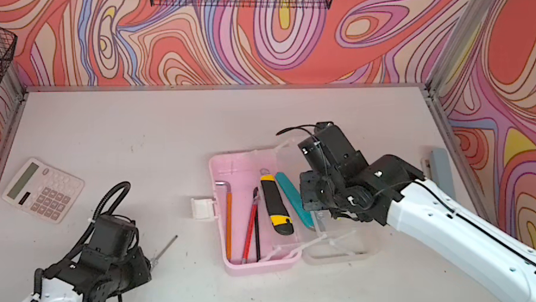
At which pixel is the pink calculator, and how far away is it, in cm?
(40, 188), 99.9 cm
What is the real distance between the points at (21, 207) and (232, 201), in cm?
47.4
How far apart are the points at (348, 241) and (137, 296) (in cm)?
45.8
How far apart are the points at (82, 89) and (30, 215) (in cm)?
44.8
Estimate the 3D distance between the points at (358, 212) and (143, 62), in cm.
80.4
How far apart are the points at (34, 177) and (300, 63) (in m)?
0.760
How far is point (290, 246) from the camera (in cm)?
84.1
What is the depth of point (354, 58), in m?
1.219
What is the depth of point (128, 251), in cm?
79.5
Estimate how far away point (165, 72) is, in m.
1.242
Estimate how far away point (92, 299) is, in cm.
61.3
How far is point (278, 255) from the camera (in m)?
0.838
